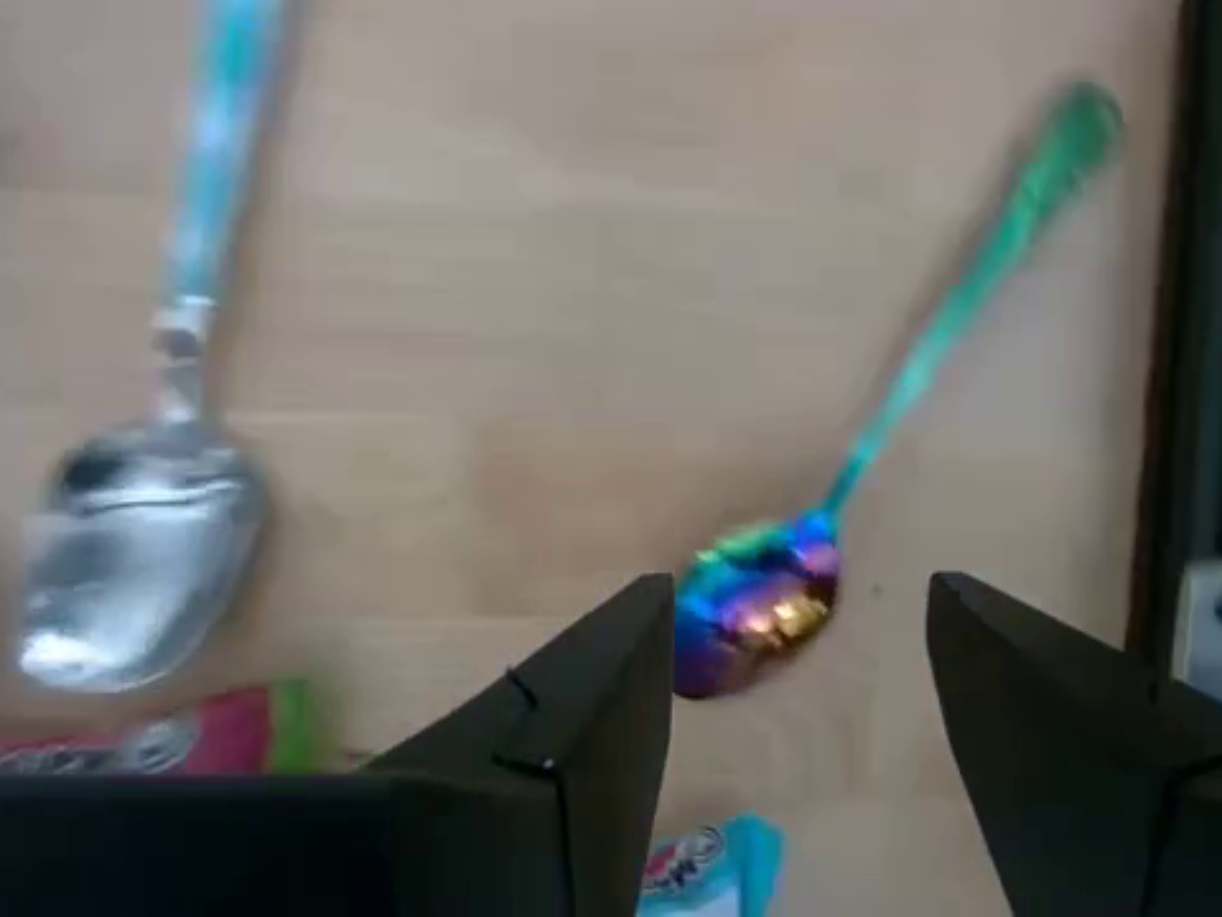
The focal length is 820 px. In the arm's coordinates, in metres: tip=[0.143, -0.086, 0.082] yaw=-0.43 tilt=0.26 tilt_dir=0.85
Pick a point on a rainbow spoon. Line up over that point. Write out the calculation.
Rainbow spoon: at (777, 592)
Where the gripper would land: (735, 498)
Offset right in the image ≈ 0.010 m
Offset up in the image ≈ -0.023 m
Image right, in the arm's axes = (cos(yaw), sin(yaw)) = (cos(-0.43), sin(-0.43)) = (0.909, -0.417)
Image up, in the arm's axes = (-sin(yaw), cos(yaw)) = (0.417, 0.909)
Move = offset right · image right + offset up · image up = 0.010 · (0.909, -0.417) + (-0.023) · (0.417, 0.909) = (-0.001, -0.025) m
Target = tip + move = (0.143, -0.086) + (-0.001, -0.025) = (0.142, -0.111) m
Length of the move = √((-0.001)² + (-0.025)²) = 0.025 m
Lined up already (within 0.02 m)? 0.025 ≥ 0.02, so no
